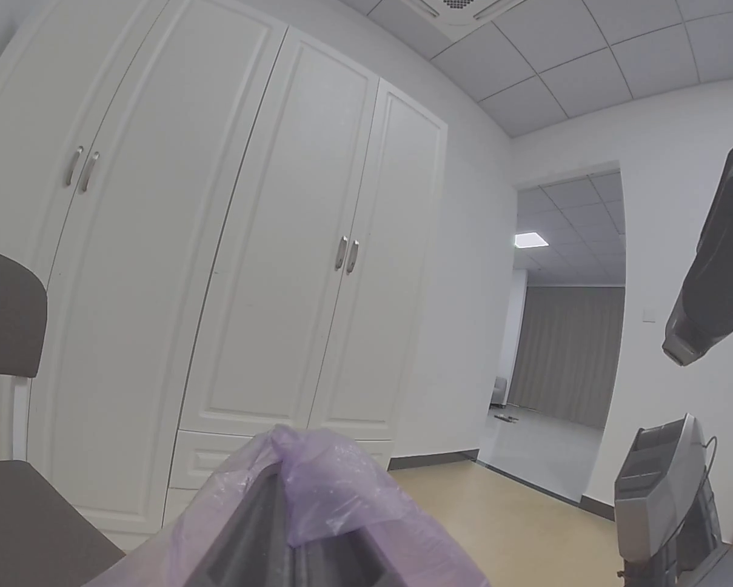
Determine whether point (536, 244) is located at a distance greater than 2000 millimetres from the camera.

yes

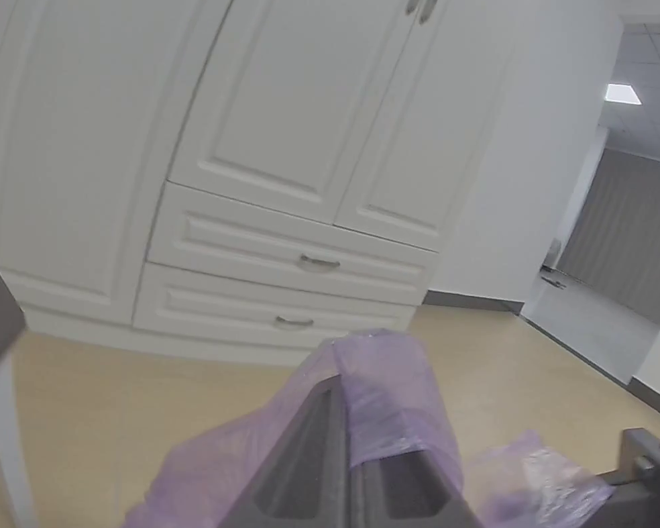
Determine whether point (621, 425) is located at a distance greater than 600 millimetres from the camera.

yes

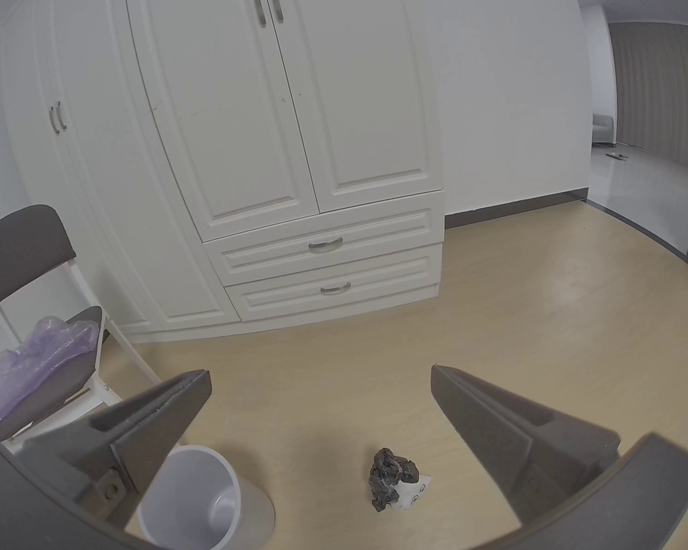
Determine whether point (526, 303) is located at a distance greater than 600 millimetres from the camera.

yes

